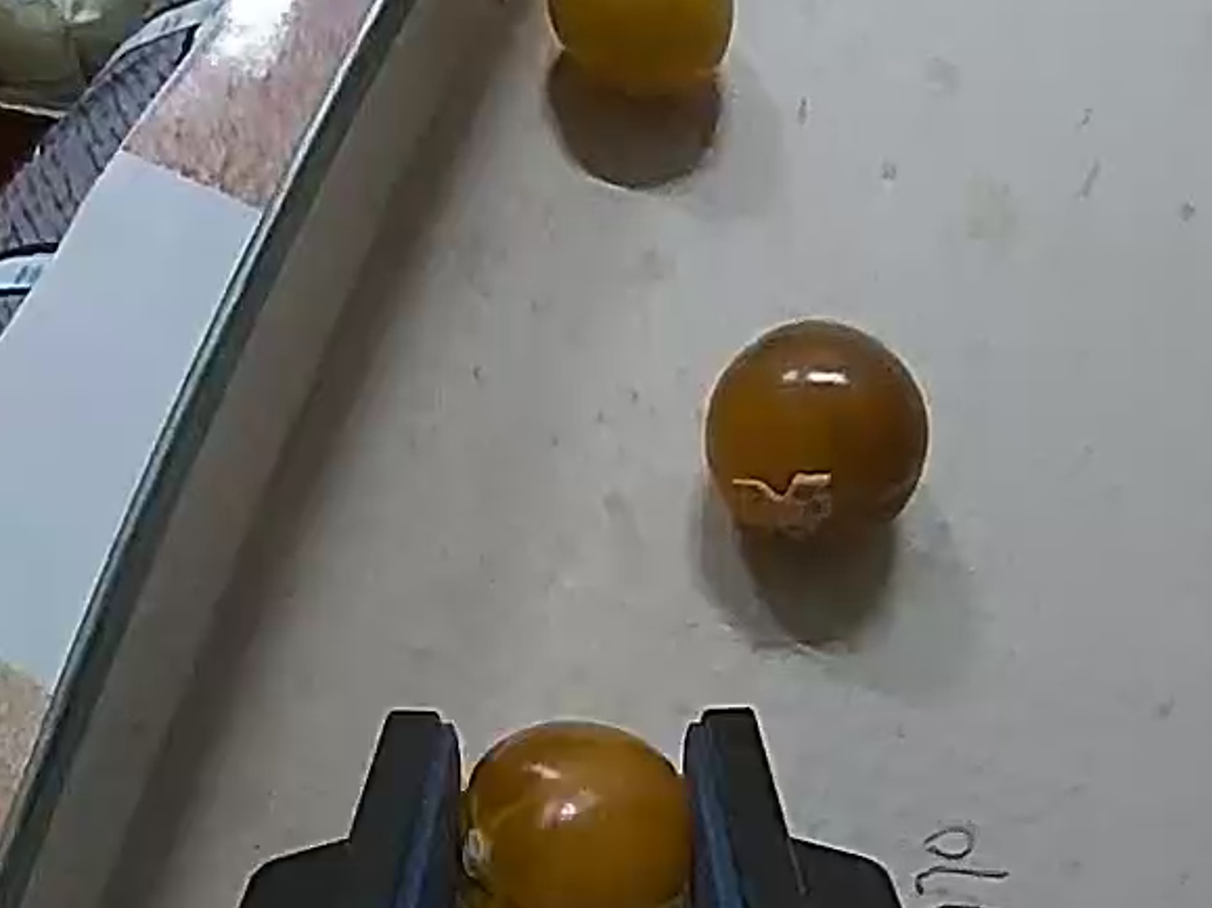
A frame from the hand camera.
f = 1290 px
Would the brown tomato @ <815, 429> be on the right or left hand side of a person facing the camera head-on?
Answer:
Left.
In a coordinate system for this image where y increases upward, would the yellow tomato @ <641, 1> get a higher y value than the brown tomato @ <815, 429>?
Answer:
Yes.
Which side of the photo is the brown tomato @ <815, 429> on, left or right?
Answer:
Right.
